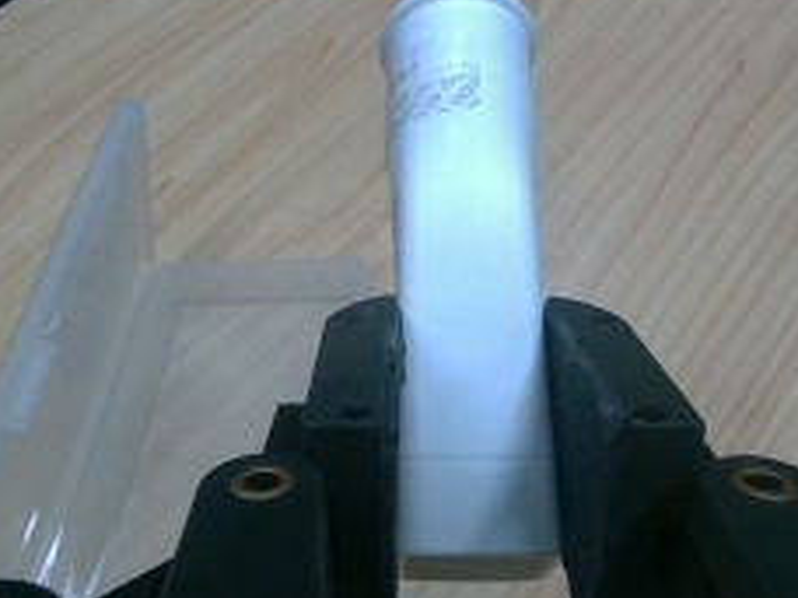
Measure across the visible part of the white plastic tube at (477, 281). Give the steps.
Real size: about 1.9 cm
Edge pixels: (401, 284), (538, 279)
Size in the image = sqrt((538 - 401)^2 + (284 - 279)^2) = 137 px
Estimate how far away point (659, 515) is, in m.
0.077
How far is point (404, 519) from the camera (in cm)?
9.1
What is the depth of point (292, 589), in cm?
6.0
